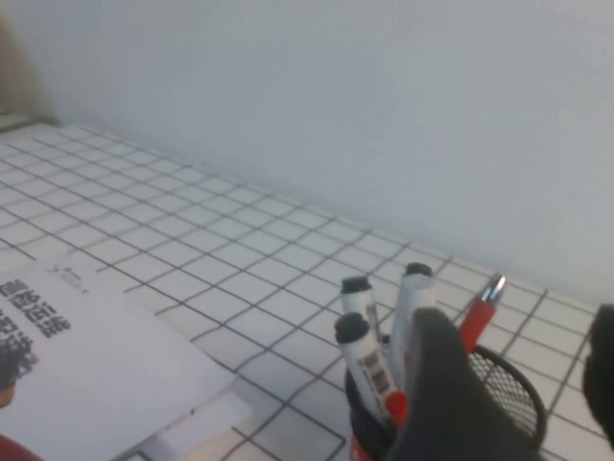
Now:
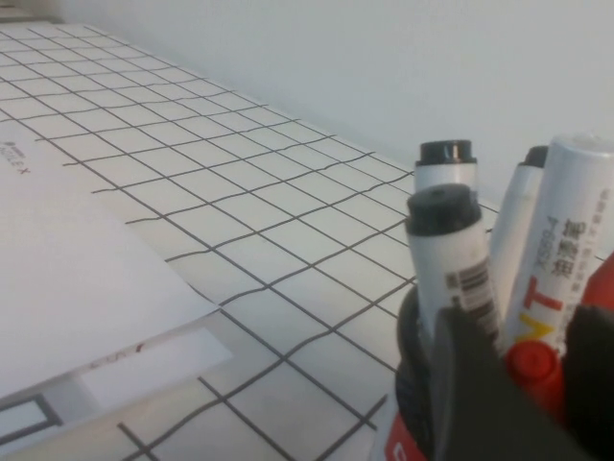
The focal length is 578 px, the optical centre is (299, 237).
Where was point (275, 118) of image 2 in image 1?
[254, 196]
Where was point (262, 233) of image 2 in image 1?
[258, 306]
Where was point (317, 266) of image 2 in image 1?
[302, 327]
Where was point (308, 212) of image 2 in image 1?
[290, 281]
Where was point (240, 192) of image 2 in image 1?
[236, 272]
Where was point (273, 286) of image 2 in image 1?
[272, 348]
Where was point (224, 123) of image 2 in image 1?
[213, 208]
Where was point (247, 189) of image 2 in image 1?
[241, 268]
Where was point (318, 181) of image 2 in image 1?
[295, 251]
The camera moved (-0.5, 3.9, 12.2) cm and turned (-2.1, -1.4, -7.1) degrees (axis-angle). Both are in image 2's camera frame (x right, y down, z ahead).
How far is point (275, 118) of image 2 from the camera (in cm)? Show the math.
Match in image 1: (254, 196)
Lens distortion: small
With the camera's turn undone = (254, 196) rotated by (2.1, 1.4, 7.1) degrees = (275, 170)
Parallax in y = 170 − 118 = 52 px
Pixels from centre = 170 − 237 = -67 px
Depth = (focal length × move down − pixels from centre × move ahead) ÷ parallax = (578 × 3.9 − (-67) × 12.2) ÷ 52 = (2254.2 − (-817.4)) ÷ 52 = 3071.6 ÷ 52 = 59.1 cm
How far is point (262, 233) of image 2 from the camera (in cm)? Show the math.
Match in image 1: (258, 306)
Lens distortion: small
With the camera's turn undone = (258, 306) rotated by (2.1, 1.4, 7.1) degrees = (265, 280)
Parallax in y = 280 − 233 = 47 px
Pixels from centre = 280 − 237 = 43 px
Depth = (focal length × move down − pixels from centre × move ahead) ÷ parallax = (578 × 3.9 − 43 × 12.2) ÷ 47 = (2254.2 − 524.6) ÷ 47 = 1729.6 ÷ 47 = 36.8 cm
